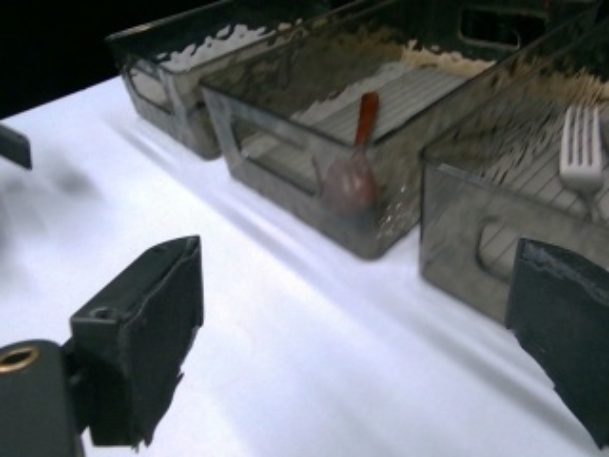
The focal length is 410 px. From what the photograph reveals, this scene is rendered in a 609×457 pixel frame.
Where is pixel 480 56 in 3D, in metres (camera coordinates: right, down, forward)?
(0.166, -0.162, 0.385)

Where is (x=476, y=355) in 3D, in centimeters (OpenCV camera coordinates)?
(7.8, 5.7, 18.4)

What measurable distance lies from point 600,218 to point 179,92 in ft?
0.953

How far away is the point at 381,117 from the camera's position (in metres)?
0.359

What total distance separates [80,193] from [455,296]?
30.5 cm

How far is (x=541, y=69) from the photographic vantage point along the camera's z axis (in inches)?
9.20

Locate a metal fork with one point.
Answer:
(581,147)

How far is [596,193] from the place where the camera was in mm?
248

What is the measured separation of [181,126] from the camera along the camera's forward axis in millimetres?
350

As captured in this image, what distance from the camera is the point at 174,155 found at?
0.367 metres

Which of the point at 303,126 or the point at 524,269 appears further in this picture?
the point at 303,126

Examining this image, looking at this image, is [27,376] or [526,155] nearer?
[27,376]

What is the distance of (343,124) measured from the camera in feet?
1.175

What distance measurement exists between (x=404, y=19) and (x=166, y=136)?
25.1 cm

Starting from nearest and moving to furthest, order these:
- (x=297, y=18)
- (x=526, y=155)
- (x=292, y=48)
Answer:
(x=526, y=155), (x=292, y=48), (x=297, y=18)

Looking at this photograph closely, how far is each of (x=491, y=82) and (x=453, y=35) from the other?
19.5 cm

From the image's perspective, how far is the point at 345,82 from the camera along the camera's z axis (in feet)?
1.211

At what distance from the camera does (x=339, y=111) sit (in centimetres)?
37.6
